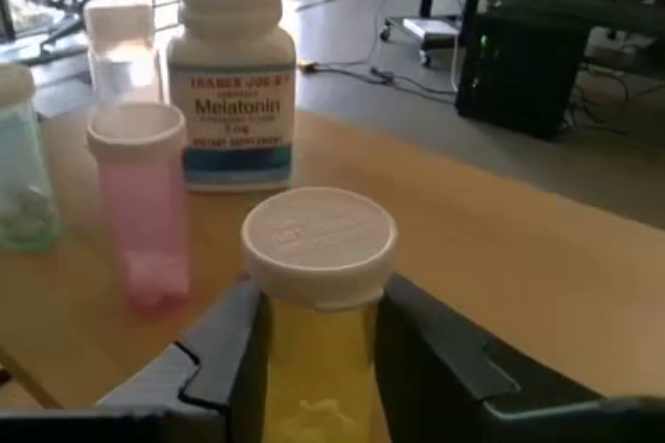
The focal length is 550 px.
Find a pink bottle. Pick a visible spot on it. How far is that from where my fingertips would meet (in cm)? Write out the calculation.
Where the fingertips would meet: at (322, 292), depth ≈ 10.9 cm
Pink bottle: at (136, 137), depth ≈ 13.8 cm
Forward = object depth − fingertip depth = 13.8 − 10.9 = 2.9 cm
Right of the fingertips ≈ -4.4 cm
Down from the fingertips ≈ -3.4 cm
Total distance = √(forward² + right² + down²) = √(2.9² + (-4.4)² + (-3.4)²) = 6.3 cm
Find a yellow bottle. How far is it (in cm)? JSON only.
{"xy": [320, 232], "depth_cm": 9.1}
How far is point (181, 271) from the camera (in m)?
0.171
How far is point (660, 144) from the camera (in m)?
2.456
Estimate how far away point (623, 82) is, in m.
2.787
